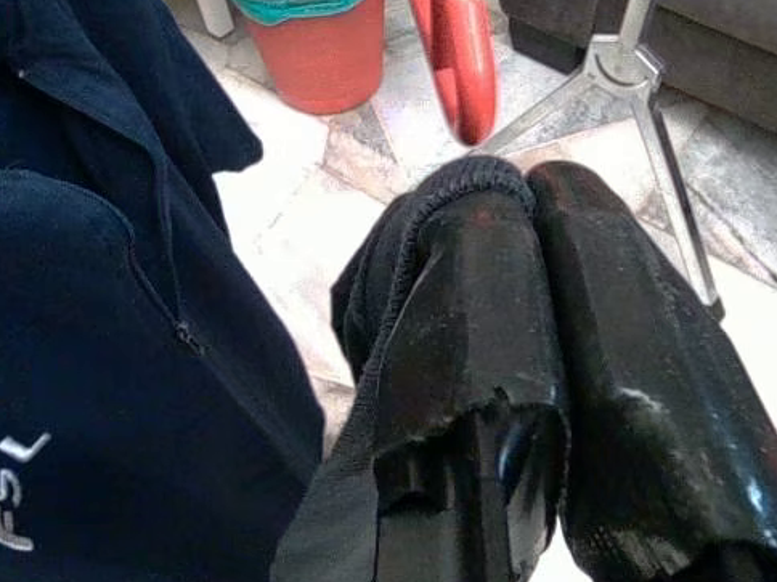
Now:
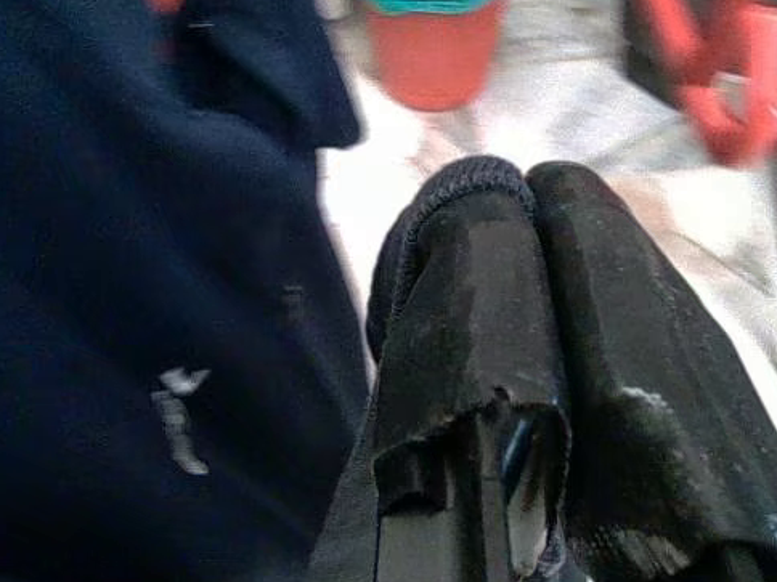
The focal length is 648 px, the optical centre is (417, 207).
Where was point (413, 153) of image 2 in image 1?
[319, 158]
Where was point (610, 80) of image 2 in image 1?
[501, 57]
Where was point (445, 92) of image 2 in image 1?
[341, 93]
